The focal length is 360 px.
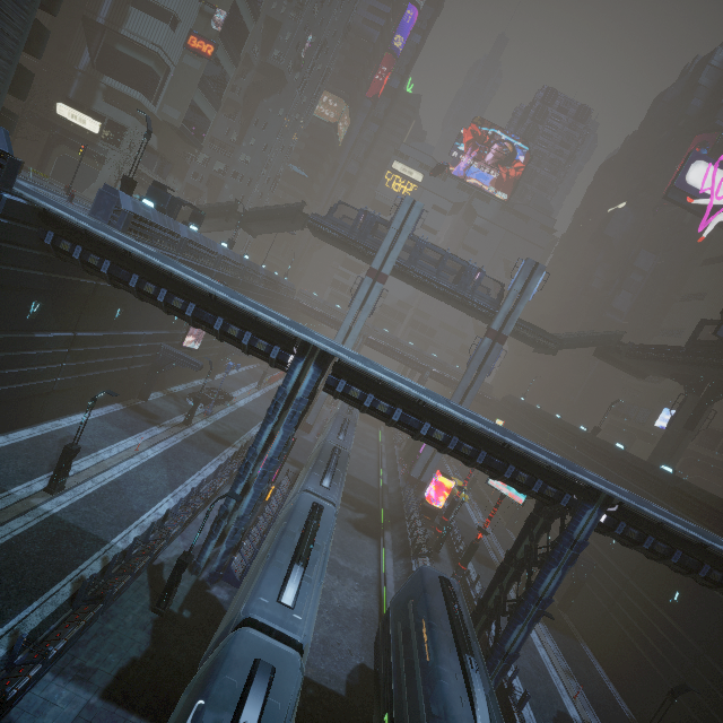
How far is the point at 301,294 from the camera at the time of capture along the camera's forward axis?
260 ft

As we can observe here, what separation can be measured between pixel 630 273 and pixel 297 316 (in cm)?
6236

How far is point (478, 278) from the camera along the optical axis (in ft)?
126

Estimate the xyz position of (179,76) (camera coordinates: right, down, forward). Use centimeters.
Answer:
(-2112, -3302, 4184)

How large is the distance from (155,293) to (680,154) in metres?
103

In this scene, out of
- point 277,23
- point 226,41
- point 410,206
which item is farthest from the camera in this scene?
point 277,23

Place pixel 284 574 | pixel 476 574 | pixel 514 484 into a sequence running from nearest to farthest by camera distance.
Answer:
pixel 284 574 < pixel 514 484 < pixel 476 574

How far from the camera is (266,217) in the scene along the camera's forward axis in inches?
1551

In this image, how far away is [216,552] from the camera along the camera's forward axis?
18328mm

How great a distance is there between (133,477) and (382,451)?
32.1 meters

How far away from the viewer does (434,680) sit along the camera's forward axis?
12.9 m

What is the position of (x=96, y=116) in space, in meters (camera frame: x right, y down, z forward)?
(-29.36, -27.10, 40.06)

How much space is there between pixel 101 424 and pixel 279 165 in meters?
57.0

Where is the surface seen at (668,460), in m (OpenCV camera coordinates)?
(27.52, 8.87, 32.44)

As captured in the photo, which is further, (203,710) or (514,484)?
(514,484)

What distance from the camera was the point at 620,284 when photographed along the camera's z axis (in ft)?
219

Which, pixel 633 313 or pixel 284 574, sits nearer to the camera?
pixel 284 574

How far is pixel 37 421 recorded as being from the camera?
68.4 ft

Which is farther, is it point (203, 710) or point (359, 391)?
point (359, 391)

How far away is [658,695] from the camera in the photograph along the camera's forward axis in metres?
21.4

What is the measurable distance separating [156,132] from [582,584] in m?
64.4

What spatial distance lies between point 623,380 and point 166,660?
73.4 metres

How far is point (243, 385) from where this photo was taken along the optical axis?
4484 centimetres
